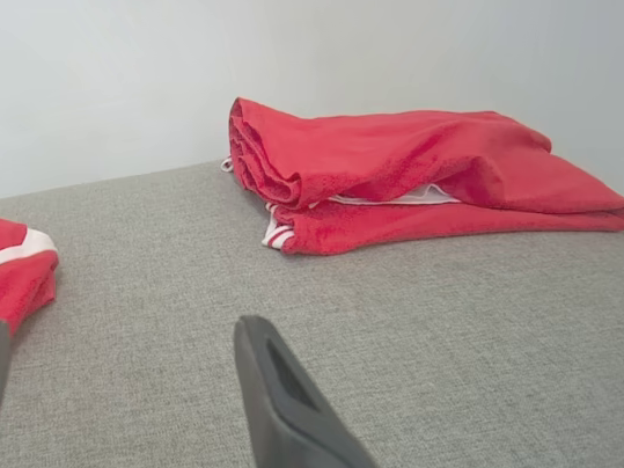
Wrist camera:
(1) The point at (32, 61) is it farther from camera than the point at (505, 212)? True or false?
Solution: True.
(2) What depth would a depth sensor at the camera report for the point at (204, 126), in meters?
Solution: 0.615m.
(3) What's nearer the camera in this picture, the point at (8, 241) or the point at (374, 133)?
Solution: The point at (8, 241).
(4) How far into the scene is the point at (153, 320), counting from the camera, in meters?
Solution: 0.261m.
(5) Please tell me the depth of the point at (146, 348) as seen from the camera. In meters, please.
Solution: 0.243m.
